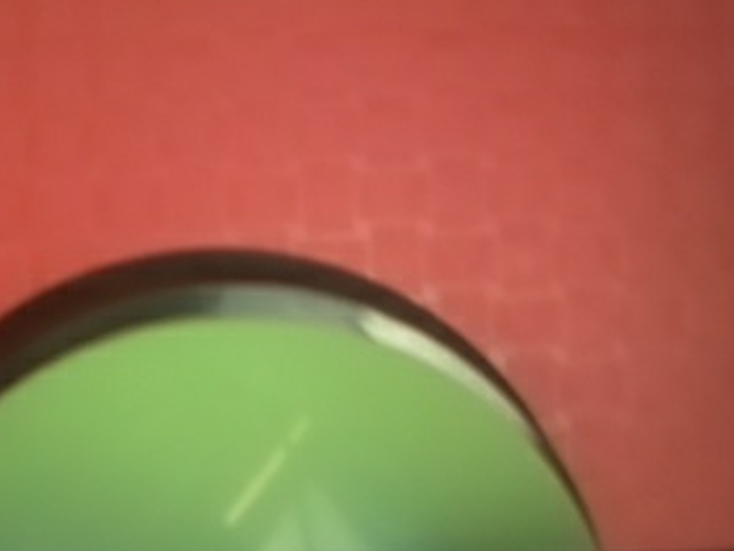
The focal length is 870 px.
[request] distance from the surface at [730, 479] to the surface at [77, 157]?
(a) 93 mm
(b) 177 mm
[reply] a
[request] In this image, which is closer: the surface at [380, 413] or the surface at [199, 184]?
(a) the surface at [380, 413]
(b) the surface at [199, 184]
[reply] a
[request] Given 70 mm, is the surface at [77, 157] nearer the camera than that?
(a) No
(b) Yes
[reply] a
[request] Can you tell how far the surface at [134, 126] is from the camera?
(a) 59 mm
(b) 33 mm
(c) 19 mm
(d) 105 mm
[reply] d
